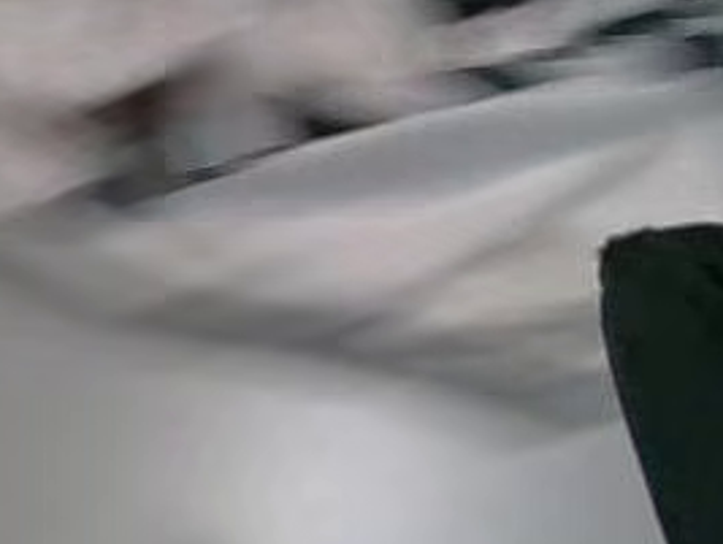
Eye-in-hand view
Seen from the camera, the surface at (326,69) lies at a depth of 29.6 centimetres.
The depth of the surface at (301,33) is 31.7 centimetres.
Between the surface at (475,439) and the surface at (496,98), the greater distance from the camera belongs to the surface at (496,98).
